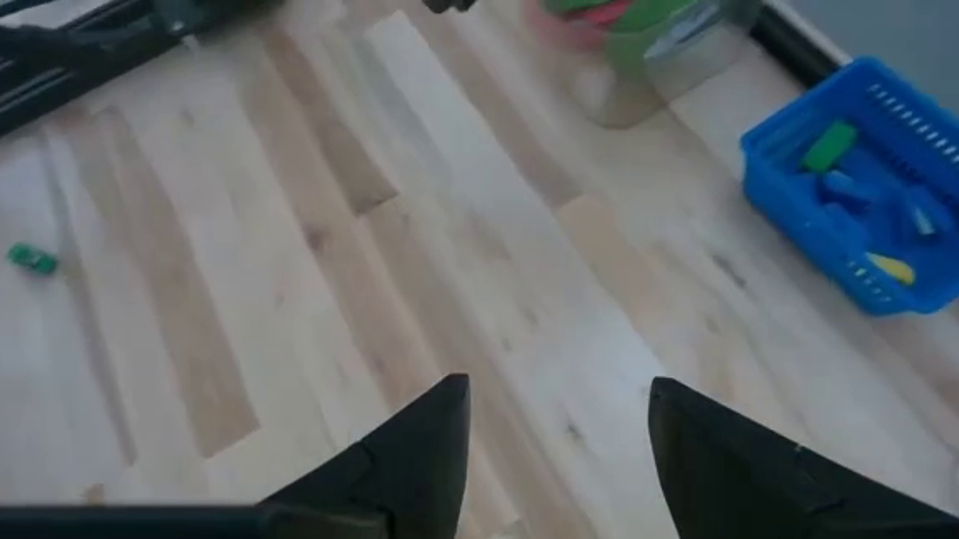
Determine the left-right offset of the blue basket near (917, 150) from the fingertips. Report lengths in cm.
It's 26.3 centimeters right.

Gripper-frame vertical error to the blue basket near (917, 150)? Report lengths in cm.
You'd move 2.5 centimeters up.

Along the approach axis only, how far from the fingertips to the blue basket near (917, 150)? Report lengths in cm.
Approximately 28.2 centimeters.

